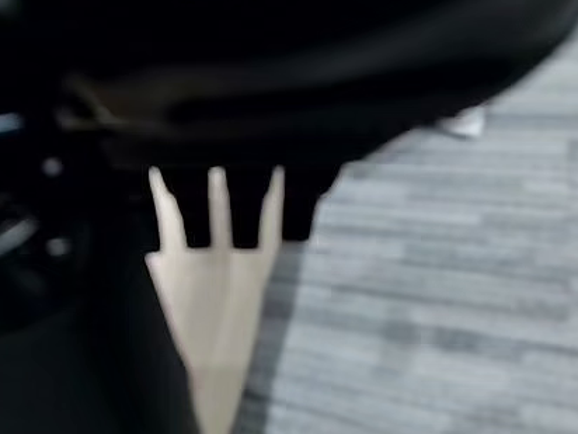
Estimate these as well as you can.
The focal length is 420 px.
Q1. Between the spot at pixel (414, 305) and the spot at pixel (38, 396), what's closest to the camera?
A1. the spot at pixel (38, 396)

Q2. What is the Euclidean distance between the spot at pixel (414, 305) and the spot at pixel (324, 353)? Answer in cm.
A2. 18 cm

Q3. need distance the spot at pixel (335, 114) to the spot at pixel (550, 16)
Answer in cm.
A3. 3 cm

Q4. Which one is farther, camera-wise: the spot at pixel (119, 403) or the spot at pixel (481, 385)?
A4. the spot at pixel (481, 385)

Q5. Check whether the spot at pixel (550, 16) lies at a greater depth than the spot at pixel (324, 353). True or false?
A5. false

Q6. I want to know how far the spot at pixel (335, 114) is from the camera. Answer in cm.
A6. 6 cm

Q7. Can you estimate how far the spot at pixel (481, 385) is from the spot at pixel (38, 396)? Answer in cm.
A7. 74 cm

